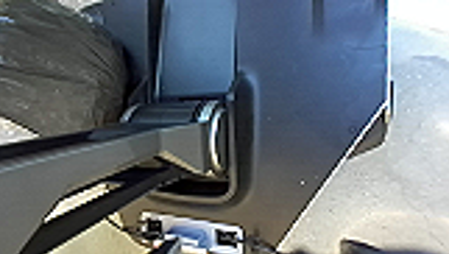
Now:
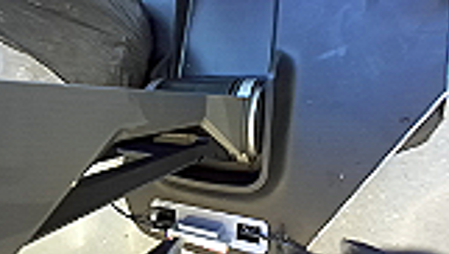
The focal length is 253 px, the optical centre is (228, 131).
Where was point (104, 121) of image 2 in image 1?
[60, 183]
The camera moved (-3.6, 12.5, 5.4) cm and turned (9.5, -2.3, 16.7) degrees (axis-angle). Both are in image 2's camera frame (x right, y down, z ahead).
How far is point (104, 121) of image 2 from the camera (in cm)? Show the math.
Same point in image 1: (60, 183)
Lens distortion: small
Without the rotation = (60, 183) rotated by (-9.5, 2.3, -16.7) degrees = (93, 274)
Shift in y = 274 − 121 = 153 px
Pixels from centre = 274 − 131 = 143 px
Depth = (focal length × move down − pixels from centre × move ahead) ÷ shift = (253 × 12.5 − 143 × 5.4) ÷ 153 = (3162.5 − 772.2) ÷ 153 = 2390.3 ÷ 153 = 15.6 cm
